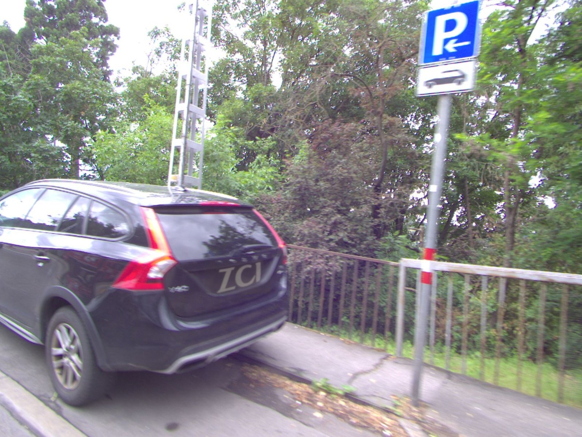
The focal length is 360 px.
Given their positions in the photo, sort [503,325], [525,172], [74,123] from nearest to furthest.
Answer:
[525,172]
[503,325]
[74,123]

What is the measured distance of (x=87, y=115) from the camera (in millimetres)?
15856

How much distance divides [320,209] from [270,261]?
440 cm

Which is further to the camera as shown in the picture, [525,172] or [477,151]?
[525,172]

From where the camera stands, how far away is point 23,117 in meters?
15.8

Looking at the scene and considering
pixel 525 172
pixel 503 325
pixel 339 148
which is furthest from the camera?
pixel 339 148

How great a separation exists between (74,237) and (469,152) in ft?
15.4

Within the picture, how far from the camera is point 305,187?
7.46 metres

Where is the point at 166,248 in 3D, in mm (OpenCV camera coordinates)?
(-811, 194, 2380)

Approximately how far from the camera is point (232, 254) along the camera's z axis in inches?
106

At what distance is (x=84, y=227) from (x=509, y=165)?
15.3ft

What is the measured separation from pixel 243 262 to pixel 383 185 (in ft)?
21.8

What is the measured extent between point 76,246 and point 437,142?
2834mm

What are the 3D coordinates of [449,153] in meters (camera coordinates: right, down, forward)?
(1.23, -0.48, 2.77)

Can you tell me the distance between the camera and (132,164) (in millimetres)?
10448

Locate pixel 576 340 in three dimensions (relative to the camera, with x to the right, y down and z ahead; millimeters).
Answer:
(4239, 1740, 5121)

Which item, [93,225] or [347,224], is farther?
[347,224]

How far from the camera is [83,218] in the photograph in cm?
283

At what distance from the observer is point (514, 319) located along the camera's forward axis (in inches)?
254

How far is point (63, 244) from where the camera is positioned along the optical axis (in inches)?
103

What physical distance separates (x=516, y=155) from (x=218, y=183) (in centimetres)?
618

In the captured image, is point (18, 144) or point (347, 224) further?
point (18, 144)

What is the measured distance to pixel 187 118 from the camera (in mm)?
6244
